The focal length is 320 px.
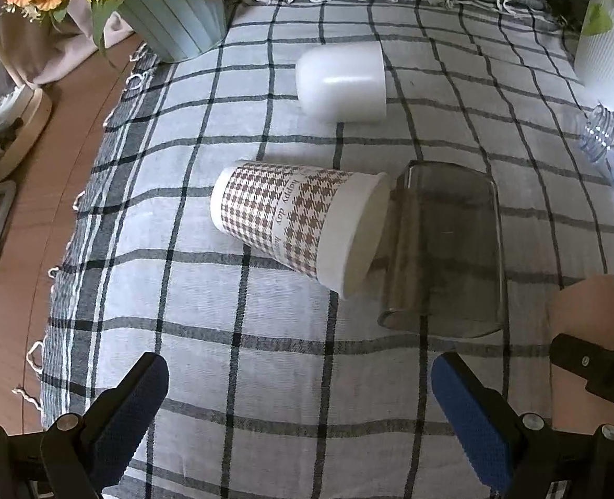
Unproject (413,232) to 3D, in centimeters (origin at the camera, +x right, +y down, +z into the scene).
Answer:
(5.6, -0.9, 16.2)

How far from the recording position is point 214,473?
16.8 centimetres

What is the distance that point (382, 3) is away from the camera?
332 mm

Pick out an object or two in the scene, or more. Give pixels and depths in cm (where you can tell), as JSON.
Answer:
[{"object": "upside-down smoky glass", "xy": [447, 249]}, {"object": "houndstooth paper cup", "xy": [298, 223], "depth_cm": 15.9}, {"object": "sunflower pot", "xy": [173, 9], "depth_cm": 24.8}, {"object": "checked cloth", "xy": [251, 379], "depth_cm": 19.0}, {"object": "white cup", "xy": [343, 82], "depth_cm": 20.6}]

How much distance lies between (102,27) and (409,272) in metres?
0.318

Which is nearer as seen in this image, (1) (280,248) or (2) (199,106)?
(1) (280,248)

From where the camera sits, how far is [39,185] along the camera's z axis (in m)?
0.296

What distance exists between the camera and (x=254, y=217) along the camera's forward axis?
17.4cm

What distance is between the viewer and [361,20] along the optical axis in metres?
0.319

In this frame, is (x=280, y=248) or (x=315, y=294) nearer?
(x=280, y=248)

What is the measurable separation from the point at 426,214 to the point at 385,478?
0.161 meters

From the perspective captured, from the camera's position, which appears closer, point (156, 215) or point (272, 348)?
point (272, 348)

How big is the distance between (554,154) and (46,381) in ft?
1.693

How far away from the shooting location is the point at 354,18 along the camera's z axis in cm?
32.2

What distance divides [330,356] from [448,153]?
7.16 inches

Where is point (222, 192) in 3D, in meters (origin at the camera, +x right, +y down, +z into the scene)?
(-0.050, -0.034, 0.185)

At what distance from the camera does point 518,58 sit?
0.281 metres

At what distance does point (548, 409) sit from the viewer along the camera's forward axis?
0.156 meters
